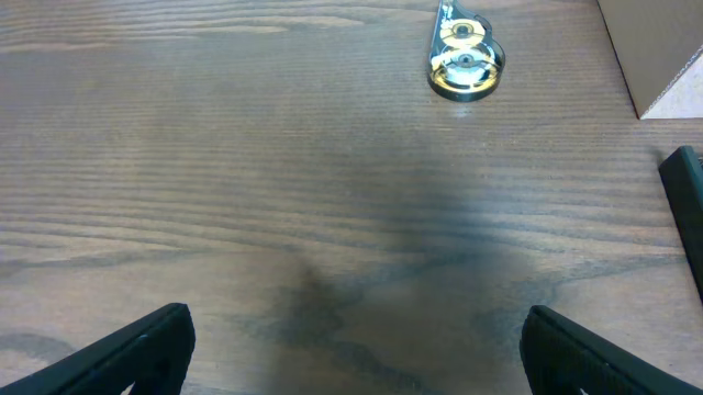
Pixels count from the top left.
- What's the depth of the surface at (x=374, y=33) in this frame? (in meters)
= 0.262
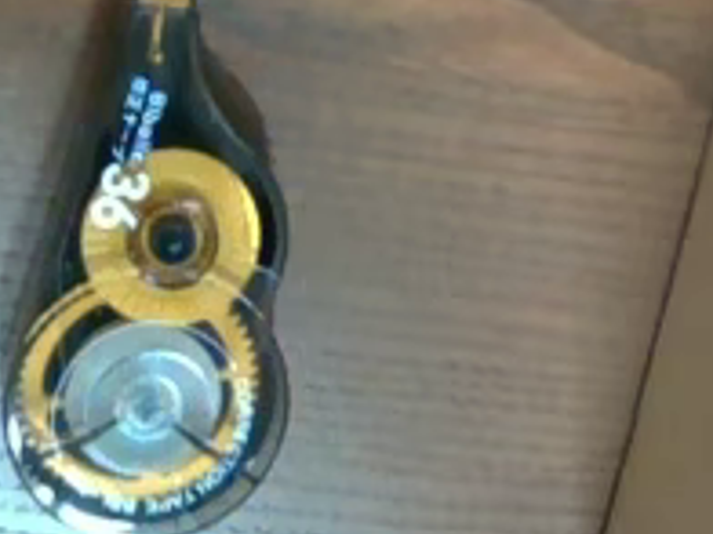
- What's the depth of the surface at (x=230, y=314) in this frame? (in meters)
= 0.191
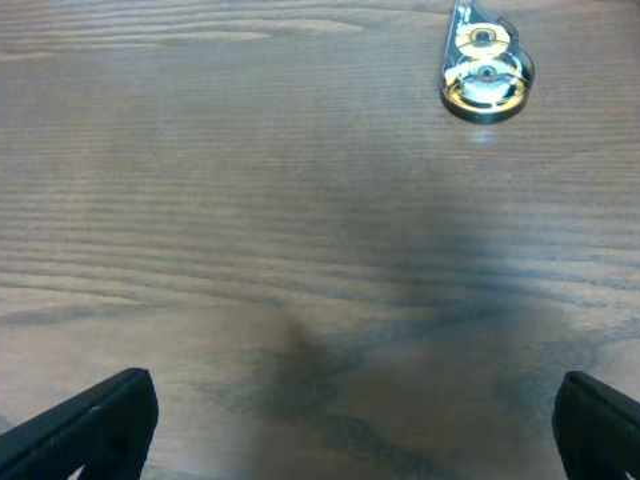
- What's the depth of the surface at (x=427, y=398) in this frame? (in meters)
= 0.163
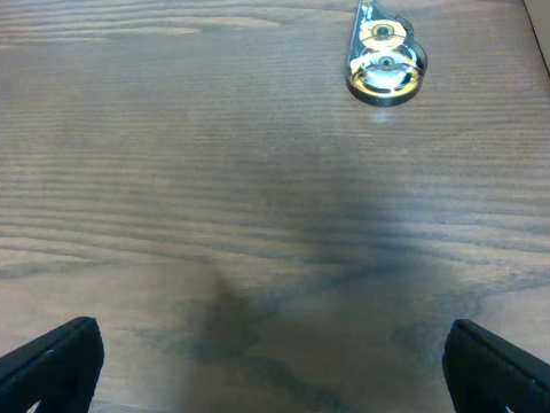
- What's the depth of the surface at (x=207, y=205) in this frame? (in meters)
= 0.206
